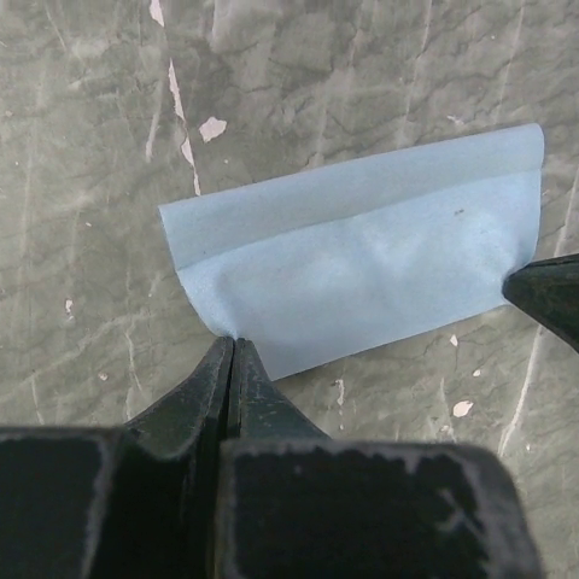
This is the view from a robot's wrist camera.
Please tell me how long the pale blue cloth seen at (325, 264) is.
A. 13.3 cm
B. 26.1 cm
A. 13.3 cm
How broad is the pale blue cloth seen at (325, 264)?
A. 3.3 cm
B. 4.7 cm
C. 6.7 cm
C. 6.7 cm
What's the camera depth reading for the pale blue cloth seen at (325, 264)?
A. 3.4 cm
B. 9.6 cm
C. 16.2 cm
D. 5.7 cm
C. 16.2 cm
